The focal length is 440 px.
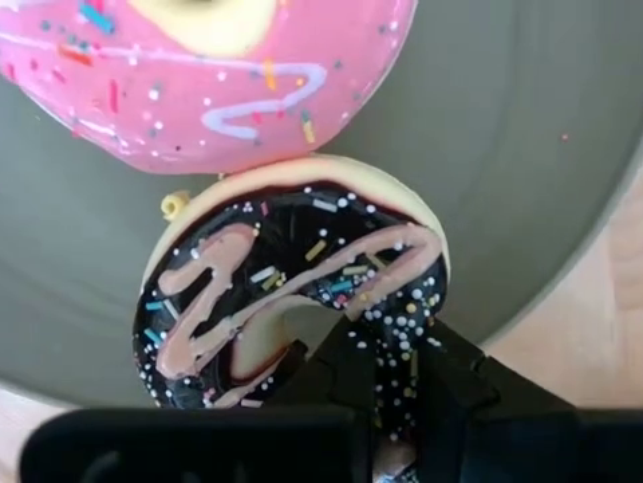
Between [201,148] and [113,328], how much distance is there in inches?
3.01

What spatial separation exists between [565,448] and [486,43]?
0.086 meters

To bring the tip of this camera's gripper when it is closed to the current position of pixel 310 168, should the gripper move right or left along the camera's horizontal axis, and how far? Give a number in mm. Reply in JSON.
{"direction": "left", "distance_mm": 18}

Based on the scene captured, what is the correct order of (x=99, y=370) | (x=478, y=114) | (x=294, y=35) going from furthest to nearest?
(x=99, y=370), (x=478, y=114), (x=294, y=35)

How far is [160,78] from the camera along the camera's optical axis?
0.077 meters

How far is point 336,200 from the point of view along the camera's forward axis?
3.21 inches

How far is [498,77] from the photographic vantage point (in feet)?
0.320

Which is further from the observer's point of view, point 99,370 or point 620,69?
point 99,370

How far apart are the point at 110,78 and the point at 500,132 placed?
8.5cm

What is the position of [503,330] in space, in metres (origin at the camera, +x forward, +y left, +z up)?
(0.145, -0.062, -0.030)

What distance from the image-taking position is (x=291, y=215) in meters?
0.083

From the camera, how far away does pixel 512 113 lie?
0.102 meters

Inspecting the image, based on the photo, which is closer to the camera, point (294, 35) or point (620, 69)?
point (294, 35)

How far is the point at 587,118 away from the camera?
0.107 metres

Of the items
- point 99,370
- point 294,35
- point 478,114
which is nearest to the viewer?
point 294,35

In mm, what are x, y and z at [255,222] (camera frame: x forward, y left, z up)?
(84, 13, 4)

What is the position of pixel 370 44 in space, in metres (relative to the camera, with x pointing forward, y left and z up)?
(0.079, -0.009, 0.036)

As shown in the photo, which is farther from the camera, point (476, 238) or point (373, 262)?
point (476, 238)

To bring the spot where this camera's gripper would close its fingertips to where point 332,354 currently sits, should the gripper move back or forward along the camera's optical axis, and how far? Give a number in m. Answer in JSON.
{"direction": "back", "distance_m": 0.033}

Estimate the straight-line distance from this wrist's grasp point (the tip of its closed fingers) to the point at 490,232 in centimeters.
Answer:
3.9

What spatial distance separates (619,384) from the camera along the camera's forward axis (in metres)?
0.168

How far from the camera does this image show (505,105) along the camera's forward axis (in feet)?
0.331

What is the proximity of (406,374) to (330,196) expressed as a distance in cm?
3.7

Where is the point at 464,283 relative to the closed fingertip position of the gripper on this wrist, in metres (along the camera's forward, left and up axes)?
(0.021, -0.027, 0.006)

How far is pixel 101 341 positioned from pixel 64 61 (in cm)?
8.7

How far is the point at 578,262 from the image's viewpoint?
13.5cm

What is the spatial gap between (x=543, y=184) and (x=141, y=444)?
0.112 meters
